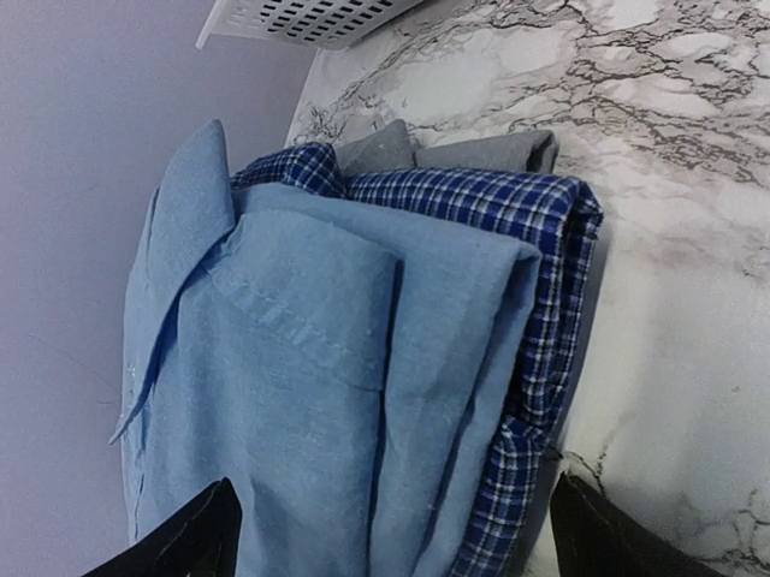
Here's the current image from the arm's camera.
lateral correction for the blue plaid shirt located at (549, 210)	right
forward distance from the jaw tips along the tool axis to the blue plaid shirt	13 mm
vertical aim offset for the blue plaid shirt, gripper frame	up by 71 mm
